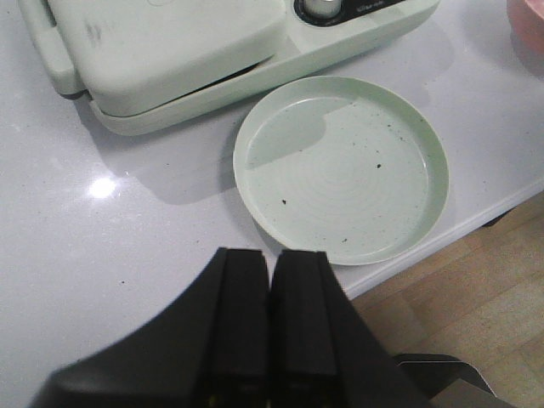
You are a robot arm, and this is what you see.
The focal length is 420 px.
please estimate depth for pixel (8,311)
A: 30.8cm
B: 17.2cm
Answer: A
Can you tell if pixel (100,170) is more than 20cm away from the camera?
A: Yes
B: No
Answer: A
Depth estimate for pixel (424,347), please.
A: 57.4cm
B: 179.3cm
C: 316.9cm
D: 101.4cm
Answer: D
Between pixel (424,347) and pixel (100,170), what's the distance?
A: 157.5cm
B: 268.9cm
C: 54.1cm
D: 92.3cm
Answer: D
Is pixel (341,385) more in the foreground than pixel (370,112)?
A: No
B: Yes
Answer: B
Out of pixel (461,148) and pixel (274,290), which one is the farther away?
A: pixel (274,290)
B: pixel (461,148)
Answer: B
